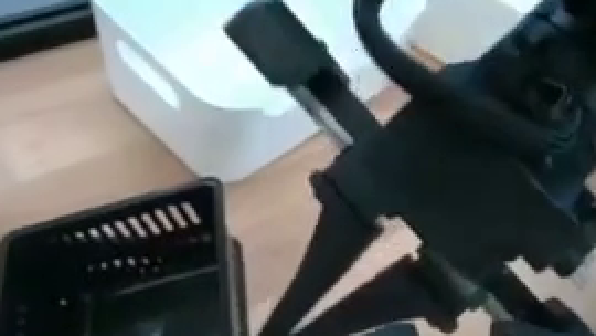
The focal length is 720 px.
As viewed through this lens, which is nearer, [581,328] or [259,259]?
[581,328]

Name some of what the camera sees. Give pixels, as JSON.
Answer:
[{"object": "black mesh baskets", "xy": [104, 328]}]

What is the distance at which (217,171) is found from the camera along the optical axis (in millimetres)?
467

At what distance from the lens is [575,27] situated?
0.662 feet

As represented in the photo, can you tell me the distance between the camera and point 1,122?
480 millimetres

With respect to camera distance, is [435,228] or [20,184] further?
[20,184]

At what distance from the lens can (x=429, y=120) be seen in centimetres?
20.1

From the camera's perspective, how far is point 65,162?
0.47 m

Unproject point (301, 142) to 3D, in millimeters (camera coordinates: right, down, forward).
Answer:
(4, -17, 502)

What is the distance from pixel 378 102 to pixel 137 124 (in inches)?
6.93

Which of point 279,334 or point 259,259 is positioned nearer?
point 279,334

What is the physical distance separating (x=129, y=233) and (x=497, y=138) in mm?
230

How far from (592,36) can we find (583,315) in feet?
1.02

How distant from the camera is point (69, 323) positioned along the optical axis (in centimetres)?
38.7

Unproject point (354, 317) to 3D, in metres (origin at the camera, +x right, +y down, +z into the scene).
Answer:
(0.020, 0.053, 0.248)

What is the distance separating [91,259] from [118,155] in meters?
0.11

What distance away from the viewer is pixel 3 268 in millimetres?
351

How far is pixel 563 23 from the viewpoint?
8.04 inches
